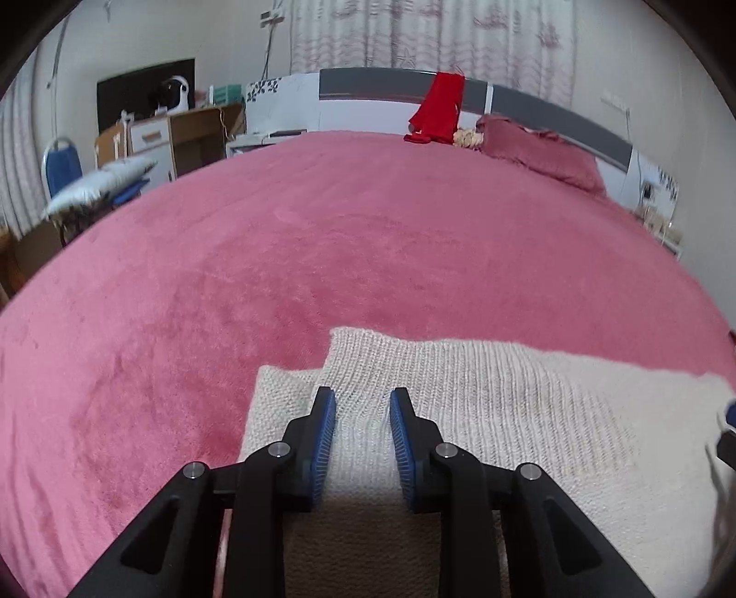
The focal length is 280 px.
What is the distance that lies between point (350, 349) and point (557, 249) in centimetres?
29.6

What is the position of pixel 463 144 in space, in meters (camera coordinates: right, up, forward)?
(0.483, 0.827, 1.091)

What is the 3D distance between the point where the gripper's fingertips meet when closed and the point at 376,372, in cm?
1.2

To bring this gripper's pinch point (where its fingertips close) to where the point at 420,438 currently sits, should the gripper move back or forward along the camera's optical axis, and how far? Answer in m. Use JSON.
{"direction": "back", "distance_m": 0.046}

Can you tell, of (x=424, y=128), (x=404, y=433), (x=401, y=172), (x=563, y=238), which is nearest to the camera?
(x=404, y=433)

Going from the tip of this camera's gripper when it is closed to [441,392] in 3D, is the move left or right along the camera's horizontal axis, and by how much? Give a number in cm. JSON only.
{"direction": "right", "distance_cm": 3.8}

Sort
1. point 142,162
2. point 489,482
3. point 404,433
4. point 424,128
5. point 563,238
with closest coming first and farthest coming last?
point 489,482
point 404,433
point 563,238
point 142,162
point 424,128

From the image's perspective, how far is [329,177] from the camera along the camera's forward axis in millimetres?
417

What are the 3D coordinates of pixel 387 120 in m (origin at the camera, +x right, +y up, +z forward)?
(0.136, 1.078, 1.258)

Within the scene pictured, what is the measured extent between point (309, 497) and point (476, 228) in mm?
307

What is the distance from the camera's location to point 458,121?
113.2cm

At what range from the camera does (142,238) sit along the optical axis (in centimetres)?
26.5

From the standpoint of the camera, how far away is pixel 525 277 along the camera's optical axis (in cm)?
21.8

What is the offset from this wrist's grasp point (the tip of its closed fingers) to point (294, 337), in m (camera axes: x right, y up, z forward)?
(-0.038, 0.024, 0.025)

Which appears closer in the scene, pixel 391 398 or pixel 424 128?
pixel 391 398

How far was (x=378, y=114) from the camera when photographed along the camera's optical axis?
124.7cm

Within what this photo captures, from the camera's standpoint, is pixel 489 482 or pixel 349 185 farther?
pixel 349 185

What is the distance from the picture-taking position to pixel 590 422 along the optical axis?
0.357 ft

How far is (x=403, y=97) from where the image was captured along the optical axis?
1.158m

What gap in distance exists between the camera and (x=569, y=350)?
15.5 centimetres

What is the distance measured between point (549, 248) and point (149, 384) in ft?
1.299

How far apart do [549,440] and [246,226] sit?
0.310 m

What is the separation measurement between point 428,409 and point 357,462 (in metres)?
0.042

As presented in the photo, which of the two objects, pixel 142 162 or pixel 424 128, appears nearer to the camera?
pixel 142 162

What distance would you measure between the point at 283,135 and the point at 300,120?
189mm

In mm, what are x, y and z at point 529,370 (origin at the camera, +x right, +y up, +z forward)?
(94, -29, 136)

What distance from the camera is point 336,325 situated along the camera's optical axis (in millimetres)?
163
